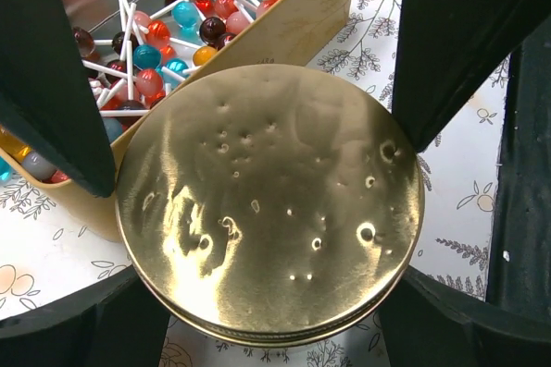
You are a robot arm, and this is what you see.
**Question:** camera to the gold lid distance pls
**Answer:** 0.095 meters

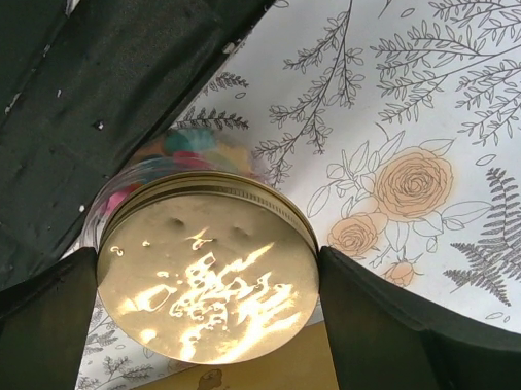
**Question:** camera to the gold tin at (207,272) distance pls
**Answer:** 0.140 meters

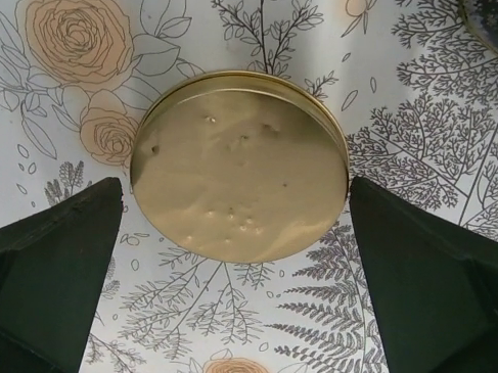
**Question:** camera to the gold lid distance pls
**Answer:** 0.144 meters

